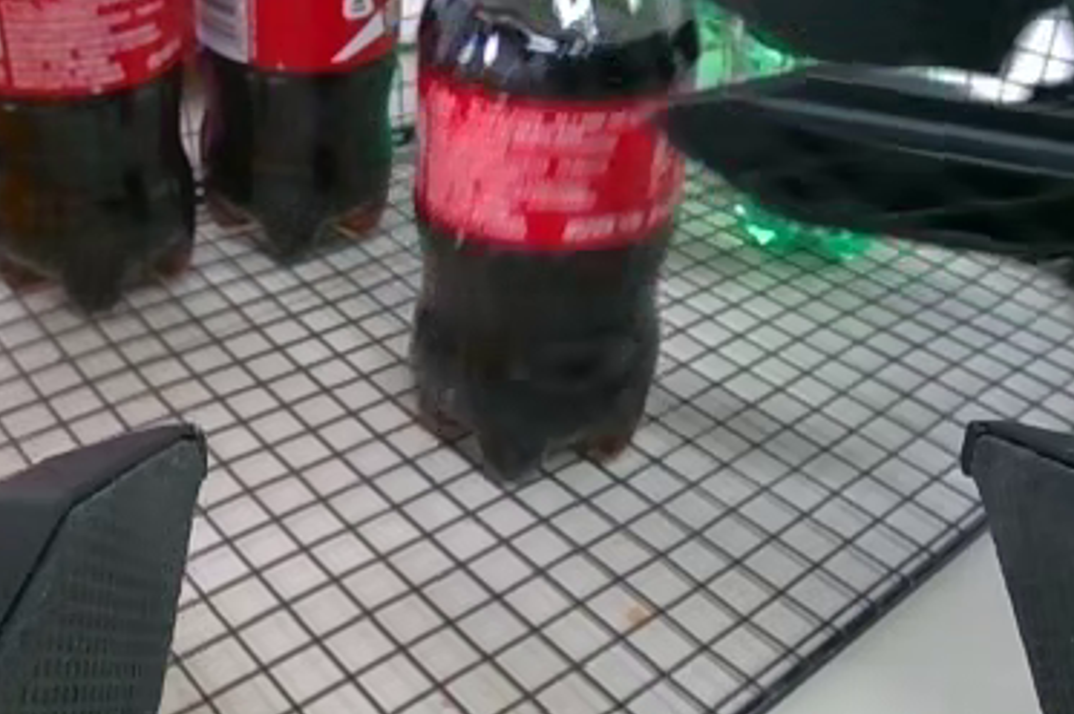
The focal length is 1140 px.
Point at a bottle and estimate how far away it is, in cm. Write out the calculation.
Position in the image: (557, 33)
Opposite edges: (423, 111), (653, 115)
Apparent size = sqrt((653 - 423)^2 + (115 - 111)^2) = 230 px
True size: about 4.8 cm
Distance = focal length * true size / apparent size = 1140 * 4.8 / 230 = 23.8 cm
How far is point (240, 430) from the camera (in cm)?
28.8
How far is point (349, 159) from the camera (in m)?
0.339
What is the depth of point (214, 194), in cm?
34.7
